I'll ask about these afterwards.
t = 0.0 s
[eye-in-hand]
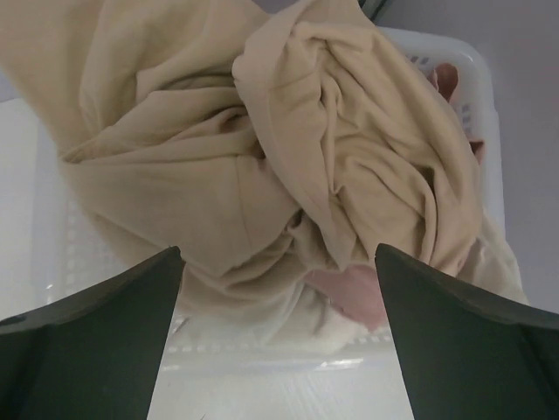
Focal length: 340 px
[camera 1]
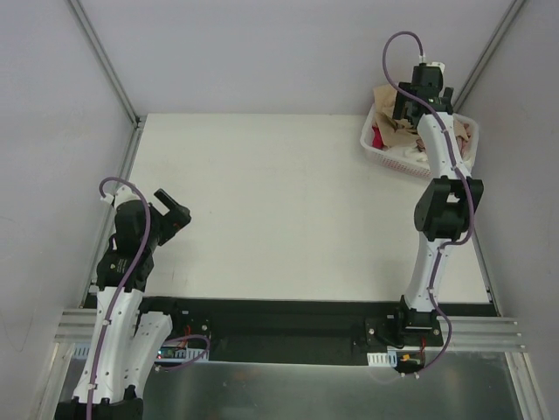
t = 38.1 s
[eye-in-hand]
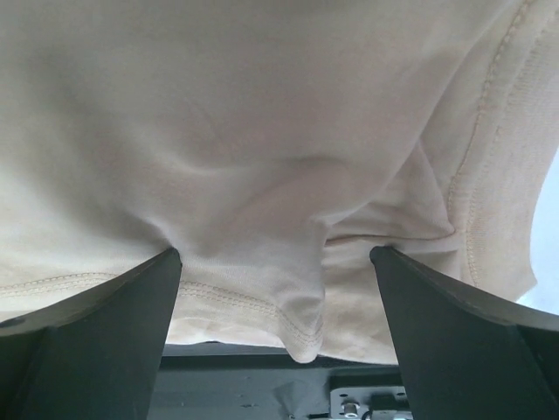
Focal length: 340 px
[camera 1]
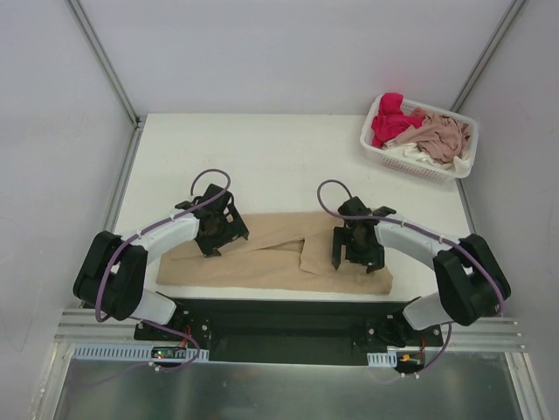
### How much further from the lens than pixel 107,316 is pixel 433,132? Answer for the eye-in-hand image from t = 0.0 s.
It's 4.3 inches farther away.

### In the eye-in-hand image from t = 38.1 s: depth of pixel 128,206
About 5.1 inches.

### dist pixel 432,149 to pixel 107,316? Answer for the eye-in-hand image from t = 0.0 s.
Roughly 7.5 inches.

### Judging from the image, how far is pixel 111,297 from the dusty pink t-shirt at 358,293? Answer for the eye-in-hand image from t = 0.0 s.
~7.0 inches

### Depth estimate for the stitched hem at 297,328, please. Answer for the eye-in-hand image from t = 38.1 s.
Around 6.3 inches.

